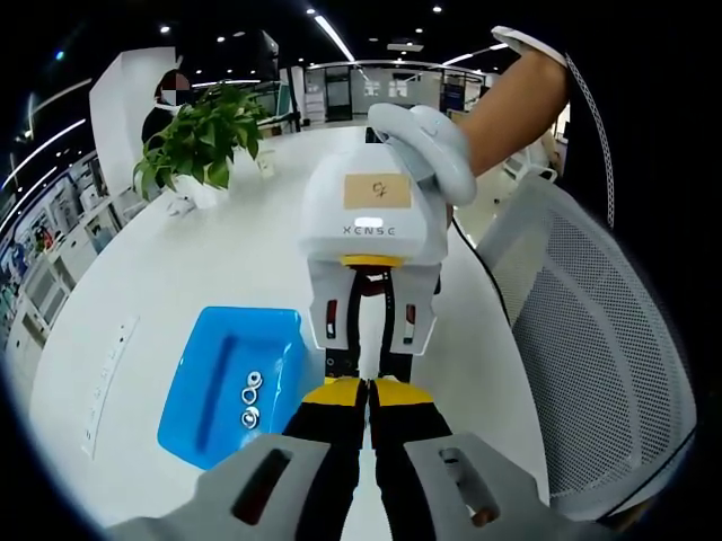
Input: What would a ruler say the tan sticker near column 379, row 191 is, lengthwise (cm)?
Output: 2.5
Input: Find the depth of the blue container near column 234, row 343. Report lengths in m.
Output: 0.245
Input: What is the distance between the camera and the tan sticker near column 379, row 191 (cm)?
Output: 8.8
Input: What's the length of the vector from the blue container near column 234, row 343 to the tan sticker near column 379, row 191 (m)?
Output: 0.254
